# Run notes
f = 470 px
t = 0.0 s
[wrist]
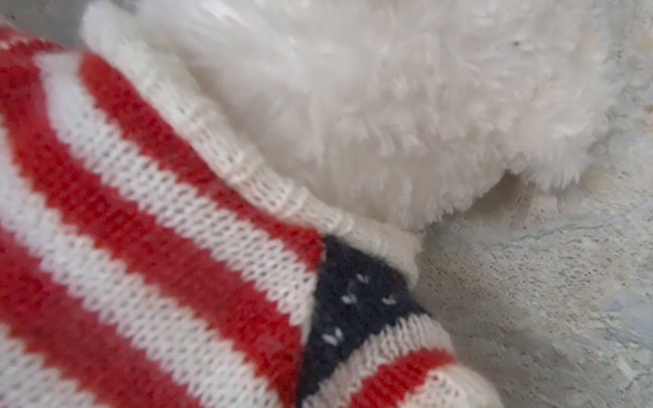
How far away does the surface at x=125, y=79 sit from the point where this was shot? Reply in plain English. It's about 9.5 centimeters away.
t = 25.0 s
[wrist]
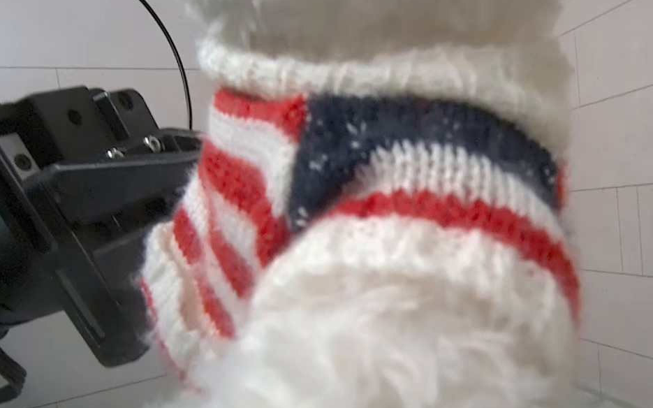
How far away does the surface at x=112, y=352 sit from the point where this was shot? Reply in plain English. Roughly 20.9 centimeters from the viewpoint.
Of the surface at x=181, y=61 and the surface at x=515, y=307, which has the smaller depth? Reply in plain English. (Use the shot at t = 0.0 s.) The surface at x=181, y=61 is closer to the camera.
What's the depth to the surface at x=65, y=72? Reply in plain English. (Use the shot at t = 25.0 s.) About 68.2 centimeters.
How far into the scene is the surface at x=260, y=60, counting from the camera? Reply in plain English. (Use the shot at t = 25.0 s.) Its depth is about 8.7 centimeters.
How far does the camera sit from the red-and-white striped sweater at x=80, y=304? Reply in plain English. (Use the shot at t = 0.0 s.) Roughly 8.9 centimeters.
